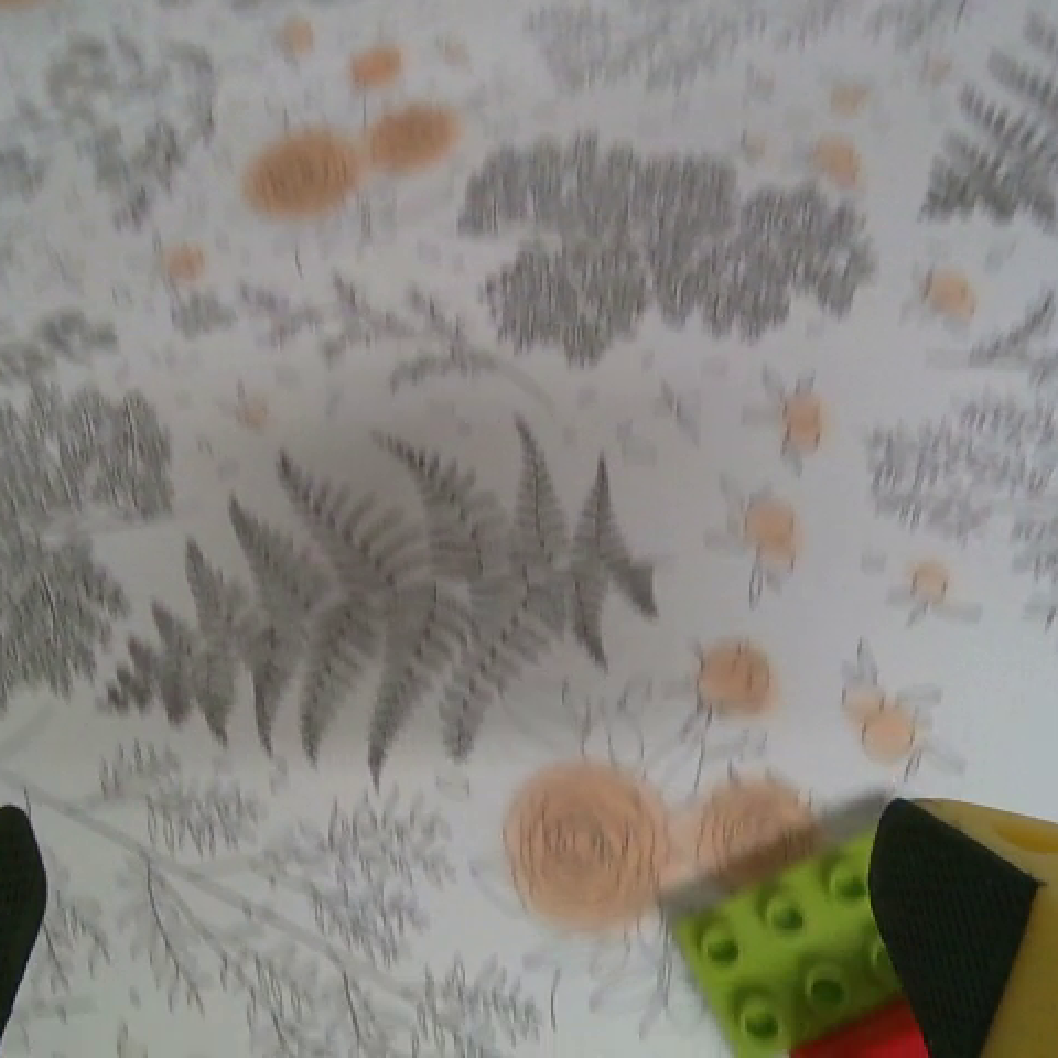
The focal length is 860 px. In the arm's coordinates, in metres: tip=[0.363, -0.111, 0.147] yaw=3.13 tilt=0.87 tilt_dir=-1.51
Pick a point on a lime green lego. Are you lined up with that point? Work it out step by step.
Lime green lego: at (787, 951)
Where the gripper would land if it went straight down: (504, 878)
Offset right in the picture ≈ 0.062 m
Offset up in the picture ≈ -0.017 m
Picture right, in the arm's axes = (cos(yaw), sin(yaw)) = (cos(3.13), sin(3.13)) = (-1.000, 0.012)
Picture up, in the arm's axes = (-sin(yaw), cos(yaw)) = (-0.012, -1.000)
Move = offset right × picture right + offset up × picture up = 0.062 × (-1.000, 0.012) + (-0.017) × (-0.012, -1.000) = (-0.062, 0.018) m
New position = tip + move = (0.363, -0.111) + (-0.062, 0.018) = (0.301, -0.093) m
Length of the move = √((-0.062)² + 0.018²) = 0.065 m
Lined up (within 0.02 m)? 0.065 ≥ 0.02, so no
